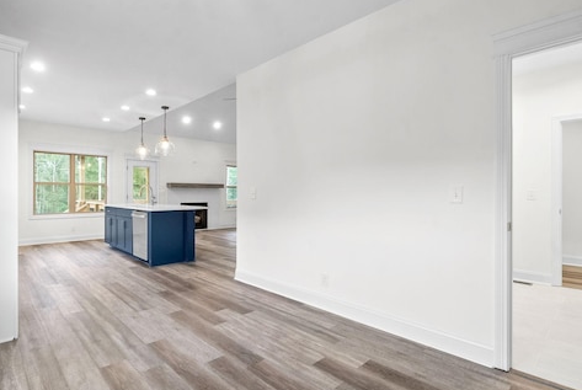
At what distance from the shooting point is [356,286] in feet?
9.75

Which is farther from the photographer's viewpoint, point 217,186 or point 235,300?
point 217,186

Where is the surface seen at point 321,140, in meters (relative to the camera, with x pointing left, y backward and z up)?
(-0.29, -3.23, 0.53)

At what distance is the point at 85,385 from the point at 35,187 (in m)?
6.61

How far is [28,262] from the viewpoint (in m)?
4.96

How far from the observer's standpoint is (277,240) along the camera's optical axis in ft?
12.1

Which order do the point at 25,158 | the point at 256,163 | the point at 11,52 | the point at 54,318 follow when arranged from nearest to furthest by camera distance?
the point at 11,52
the point at 54,318
the point at 256,163
the point at 25,158

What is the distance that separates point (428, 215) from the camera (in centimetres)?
255

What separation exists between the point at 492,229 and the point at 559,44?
1.16m

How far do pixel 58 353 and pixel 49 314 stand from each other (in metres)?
0.90

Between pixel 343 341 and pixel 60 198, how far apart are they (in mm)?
7276

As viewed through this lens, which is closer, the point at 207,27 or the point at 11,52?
the point at 11,52

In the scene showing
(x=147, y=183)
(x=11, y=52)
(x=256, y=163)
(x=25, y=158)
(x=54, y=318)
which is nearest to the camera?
(x=11, y=52)

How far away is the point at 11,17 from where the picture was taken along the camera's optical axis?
265cm

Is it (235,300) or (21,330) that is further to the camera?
(235,300)

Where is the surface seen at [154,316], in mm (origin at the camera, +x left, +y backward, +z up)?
(1252, -2923, -1106)

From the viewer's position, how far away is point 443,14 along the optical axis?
8.06 ft

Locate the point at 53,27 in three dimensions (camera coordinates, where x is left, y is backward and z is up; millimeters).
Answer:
(2199, -2849, 1547)

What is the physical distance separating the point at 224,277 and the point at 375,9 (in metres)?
3.44

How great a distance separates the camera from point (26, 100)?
5063 millimetres

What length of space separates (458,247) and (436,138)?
0.80 meters

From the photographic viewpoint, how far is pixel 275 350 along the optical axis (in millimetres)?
2393

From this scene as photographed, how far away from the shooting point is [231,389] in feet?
6.25
